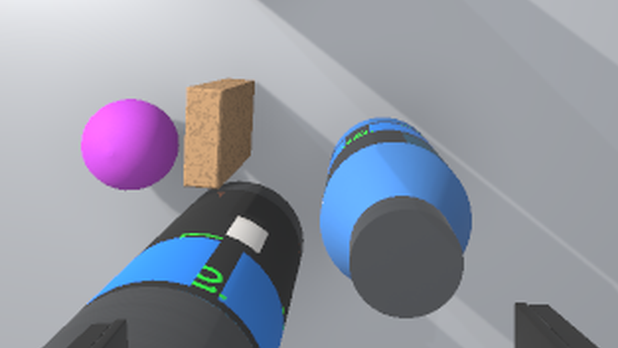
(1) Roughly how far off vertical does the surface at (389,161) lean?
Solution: 28 deg
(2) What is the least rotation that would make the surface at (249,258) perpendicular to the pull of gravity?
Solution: 90 deg
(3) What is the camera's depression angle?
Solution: 76 deg
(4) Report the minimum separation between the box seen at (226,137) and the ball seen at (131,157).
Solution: 1.7 centimetres
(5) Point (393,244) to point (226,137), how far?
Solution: 8.3 centimetres
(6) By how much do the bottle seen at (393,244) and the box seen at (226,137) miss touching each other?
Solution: 3.8 centimetres
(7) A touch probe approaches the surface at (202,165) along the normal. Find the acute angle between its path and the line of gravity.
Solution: 0 deg
